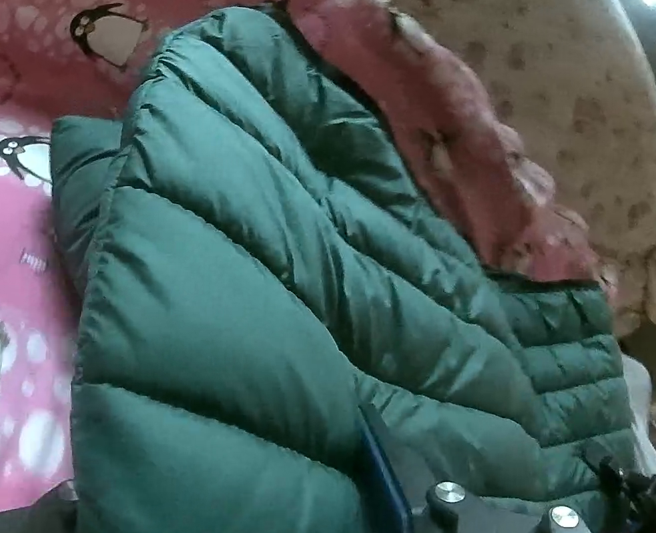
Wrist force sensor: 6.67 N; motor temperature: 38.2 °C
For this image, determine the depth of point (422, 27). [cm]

33.2 centimeters

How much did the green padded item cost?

The photo can't tell me what it cost.

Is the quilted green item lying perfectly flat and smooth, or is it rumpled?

It is rumpled, with creases and puffy folds.

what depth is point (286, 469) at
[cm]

8.6 centimeters

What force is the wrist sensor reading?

6.67 N

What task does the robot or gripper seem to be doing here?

It seems to be handling or folding a padded green item, perhaps a jacket, on a bed.

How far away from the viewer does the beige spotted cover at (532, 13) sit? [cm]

35.2 centimeters

